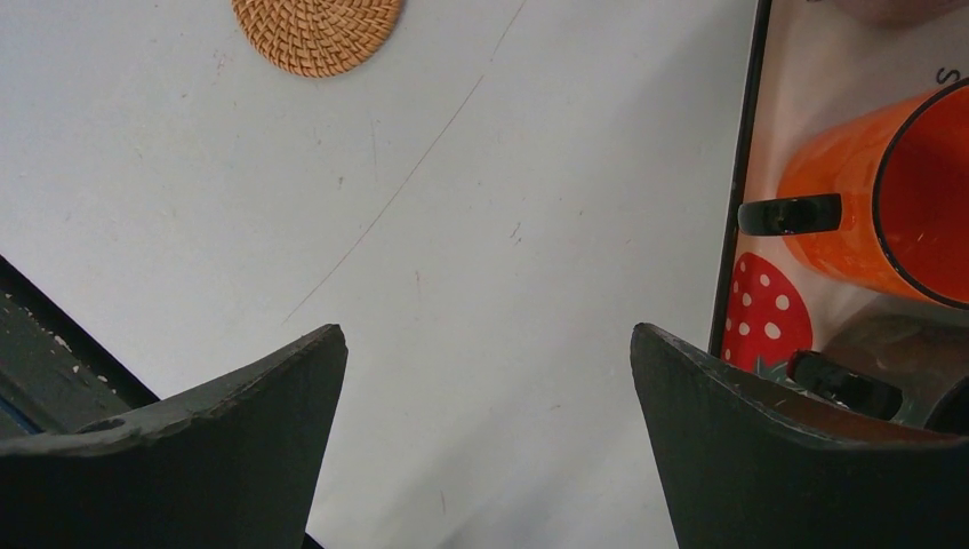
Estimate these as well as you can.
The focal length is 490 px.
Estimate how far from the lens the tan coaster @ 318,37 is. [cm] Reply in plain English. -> It's roughly 27.5 centimeters from the lens.
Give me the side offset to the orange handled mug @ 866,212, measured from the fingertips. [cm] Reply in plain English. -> Best guess: 14.1 centimeters right.
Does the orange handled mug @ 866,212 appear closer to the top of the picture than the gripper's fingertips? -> Yes.
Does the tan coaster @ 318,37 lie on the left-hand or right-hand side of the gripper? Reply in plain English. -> Should be left.
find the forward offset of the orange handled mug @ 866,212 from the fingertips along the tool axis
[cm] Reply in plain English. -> Roughly 5.2 centimeters ahead of the tips.
